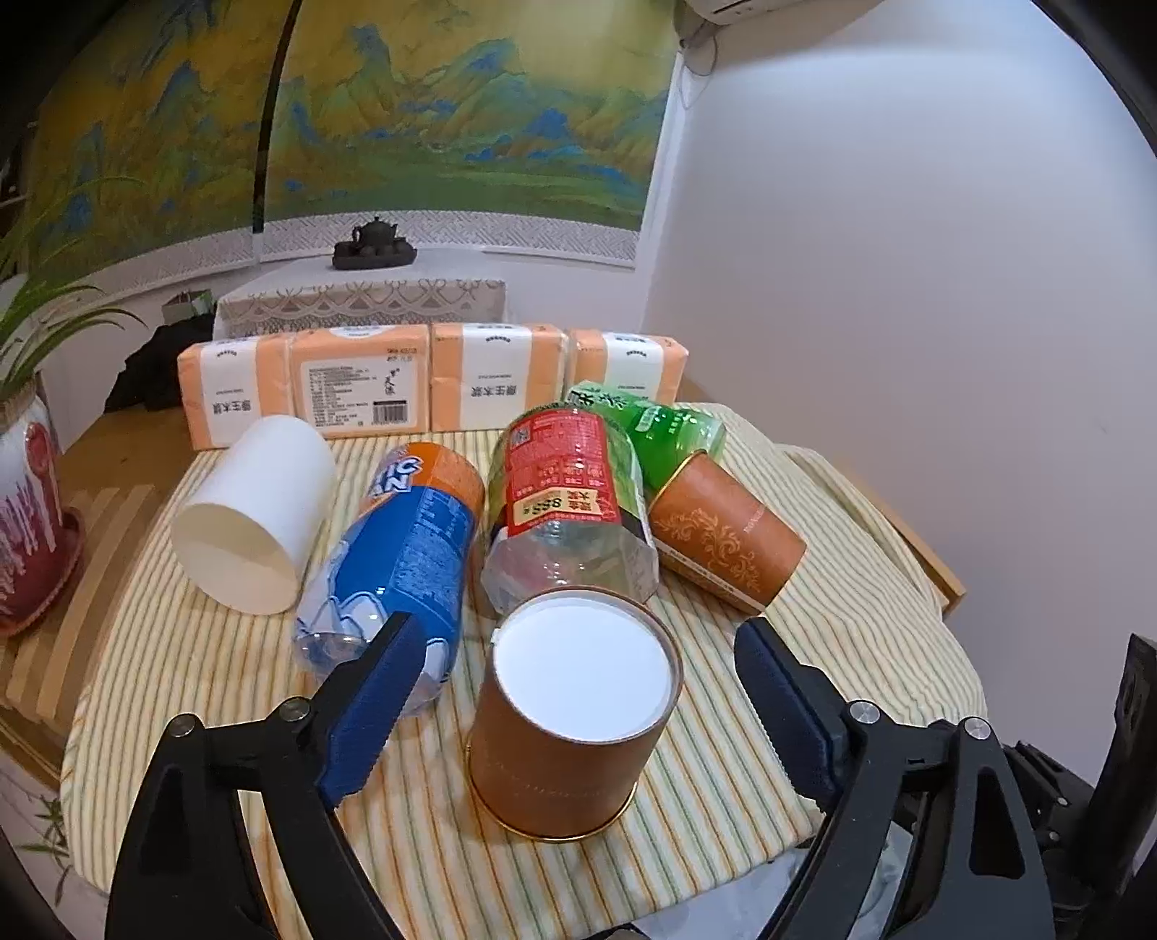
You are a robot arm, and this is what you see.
**Question:** Would turning the camera right swing it away from or toward the white paper cup at pixel [243, 533]?
**Answer:** Away from.

**Question:** Starting your eye at the orange paper cup at pixel [716, 536] in the image and moving it to the white paper cup at pixel [243, 533], does your gaze move right or left?
**Answer:** Left.

